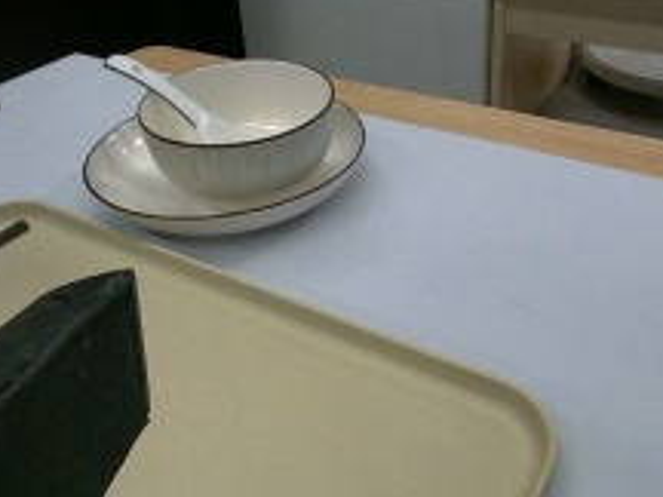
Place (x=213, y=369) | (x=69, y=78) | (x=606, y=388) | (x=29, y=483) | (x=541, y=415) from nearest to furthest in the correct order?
1. (x=29, y=483)
2. (x=541, y=415)
3. (x=606, y=388)
4. (x=213, y=369)
5. (x=69, y=78)

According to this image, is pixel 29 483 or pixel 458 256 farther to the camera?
pixel 458 256

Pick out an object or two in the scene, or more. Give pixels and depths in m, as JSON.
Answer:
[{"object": "white bowl", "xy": [237, 118], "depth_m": 0.439}]

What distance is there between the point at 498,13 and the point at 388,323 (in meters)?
1.317

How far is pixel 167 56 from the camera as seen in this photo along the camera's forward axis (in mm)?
734

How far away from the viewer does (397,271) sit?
1.190 ft

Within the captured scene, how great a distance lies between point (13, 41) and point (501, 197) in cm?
115.9

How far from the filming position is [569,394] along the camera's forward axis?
0.281 m

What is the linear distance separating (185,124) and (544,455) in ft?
0.929

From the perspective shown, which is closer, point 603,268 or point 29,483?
point 29,483

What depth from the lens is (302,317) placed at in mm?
327

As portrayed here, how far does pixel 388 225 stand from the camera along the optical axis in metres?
0.400

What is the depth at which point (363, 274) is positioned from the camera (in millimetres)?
364

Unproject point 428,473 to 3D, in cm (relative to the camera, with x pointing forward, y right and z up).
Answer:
(25.5, 3.8, -8.7)

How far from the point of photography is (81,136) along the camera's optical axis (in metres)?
0.543

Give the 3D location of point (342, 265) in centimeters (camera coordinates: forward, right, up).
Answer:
(37.3, 0.7, -0.9)

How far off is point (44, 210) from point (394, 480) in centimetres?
28.9

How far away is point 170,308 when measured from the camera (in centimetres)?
35.2
